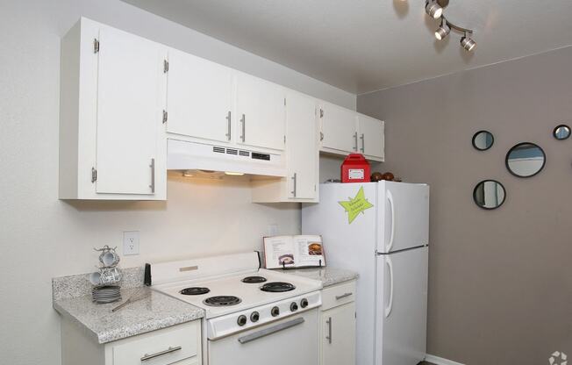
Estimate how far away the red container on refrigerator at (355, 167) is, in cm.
293.4
